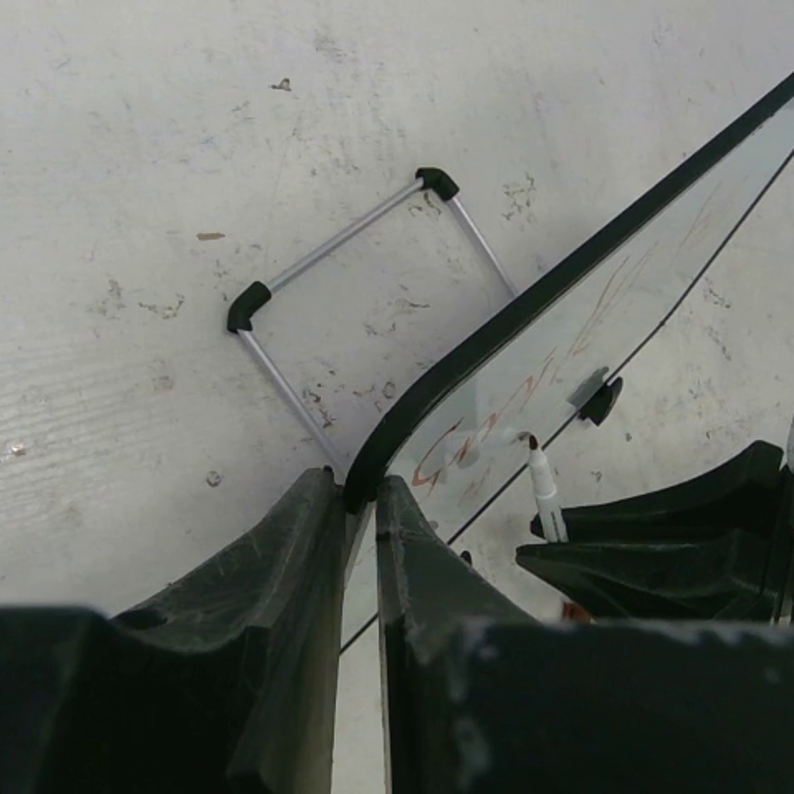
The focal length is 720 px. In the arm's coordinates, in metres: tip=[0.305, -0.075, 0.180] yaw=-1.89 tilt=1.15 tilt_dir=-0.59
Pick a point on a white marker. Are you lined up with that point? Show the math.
White marker: at (543, 483)
Going straight down, the gripper lands at: (161, 515)
Gap right in the image ≈ 0.164 m
Gap up in the image ≈ 0.017 m
Image right, in the arm's axes = (cos(yaw), sin(yaw)) = (cos(-1.89), sin(-1.89)) = (-0.314, -0.949)
Image up, in the arm's axes = (-sin(yaw), cos(yaw)) = (0.949, -0.314)
Move = gap right × image right + gap up × image up = 0.164 × (-0.314, -0.949) + 0.017 × (0.949, -0.314) = (-0.035, -0.161) m
Target = tip + move = (0.305, -0.075) + (-0.035, -0.161) = (0.270, -0.236) m
Length of the move = √((-0.035)² + (-0.161)²) = 0.165 m
Lined up (within 0.02 m)? 0.165 ≥ 0.02, so no
